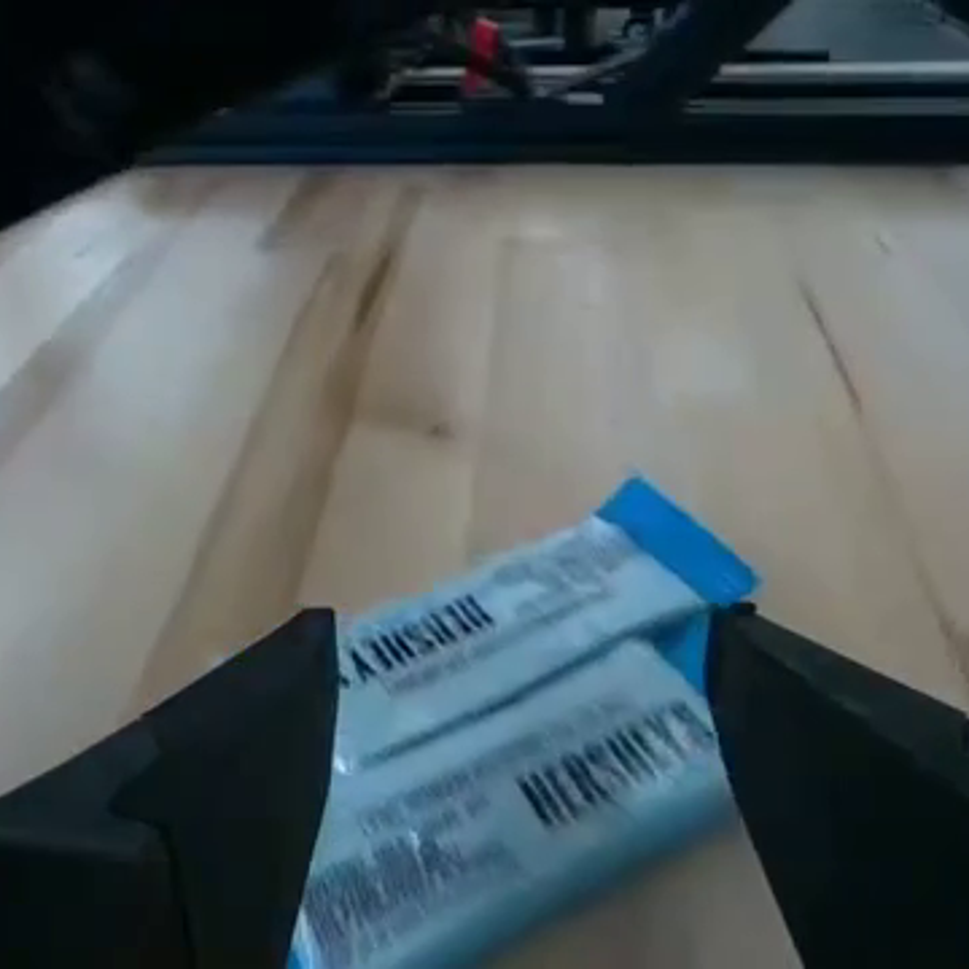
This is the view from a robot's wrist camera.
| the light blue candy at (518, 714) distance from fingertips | 4 cm. |
